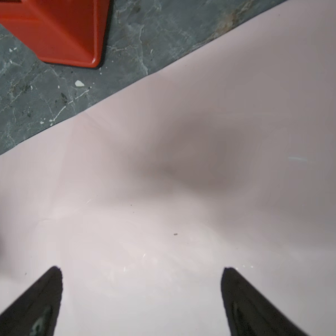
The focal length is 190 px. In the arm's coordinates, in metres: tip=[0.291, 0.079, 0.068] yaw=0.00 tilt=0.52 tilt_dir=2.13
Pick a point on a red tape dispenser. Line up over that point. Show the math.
Red tape dispenser: pixel (60, 31)
Going straight down, the gripper lands at: (163, 233)
Gap right in the picture: about -0.055 m
Gap up in the picture: about 0.130 m
Picture right, in the arm's axes = (cos(yaw), sin(yaw)) = (cos(0.00), sin(0.00)) = (1.000, 0.000)
Picture up, in the arm's axes = (-sin(yaw), cos(yaw)) = (0.000, 1.000)
Move = gap right * picture right + gap up * picture up = -0.055 * (1.000, 0.000) + 0.130 * (0.000, 1.000) = (-0.055, 0.130) m
New position = tip + move = (0.291, 0.079) + (-0.055, 0.130) = (0.236, 0.209) m
Distance to move = sqrt((-0.055)^2 + 0.130^2) = 0.141 m
Lined up already (within 0.02 m)? 0.141 >= 0.02, so no
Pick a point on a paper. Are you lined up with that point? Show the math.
Paper: pixel (235, 146)
Going straight down, the gripper lands at: (163, 233)
Gap right in the picture: about 0.051 m
Gap up in the picture: about 0.064 m
Picture right, in the arm's axes = (cos(yaw), sin(yaw)) = (cos(0.00), sin(0.00)) = (1.000, 0.000)
Picture up, in the arm's axes = (-sin(yaw), cos(yaw)) = (0.000, 1.000)
Move = gap right * picture right + gap up * picture up = 0.051 * (1.000, 0.000) + 0.064 * (0.000, 1.000) = (0.051, 0.064) m
New position = tip + move = (0.291, 0.079) + (0.051, 0.064) = (0.342, 0.143) m
Distance to move = sqrt(0.051^2 + 0.064^2) = 0.082 m
Lined up (within 0.02 m)? 0.082 >= 0.02, so no
